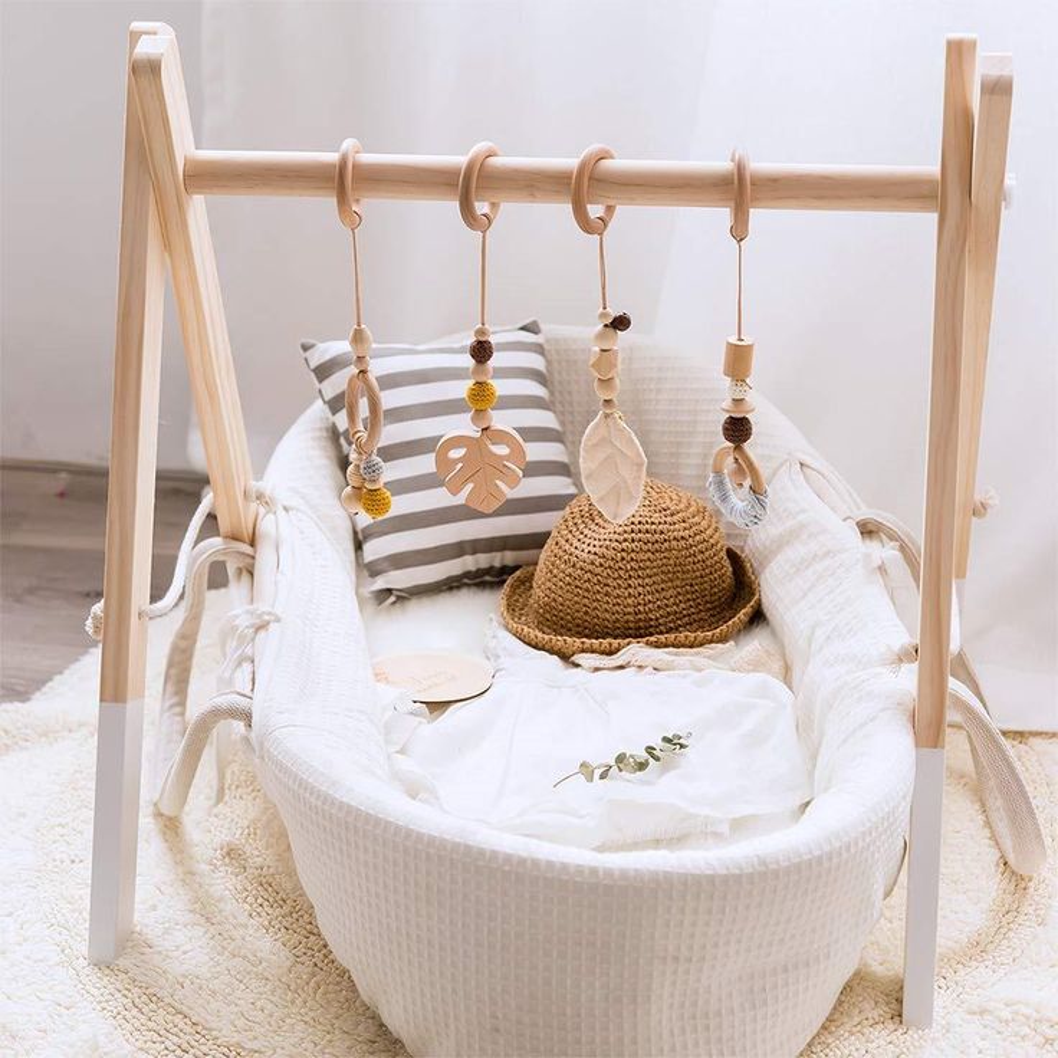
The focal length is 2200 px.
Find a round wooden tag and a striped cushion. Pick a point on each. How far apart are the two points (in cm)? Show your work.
Round wooden tag: pixel (434, 676), depth ≈ 188.9 cm
Striped cushion: pixel (411, 475), depth ≈ 205.0 cm
Gap in the image plane ≈ 17.9 cm
Depth gap = 205.0 − 188.9 = 16.1 cm
Straight-line distance = √(gap in the image plane² + depth gap²) = √(17.9² + 16.1²) = 24.1 cm
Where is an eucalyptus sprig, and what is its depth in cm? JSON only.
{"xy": [631, 759], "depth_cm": 172.4}
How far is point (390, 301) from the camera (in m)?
2.50
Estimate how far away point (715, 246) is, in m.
2.22
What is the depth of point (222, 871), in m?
1.81
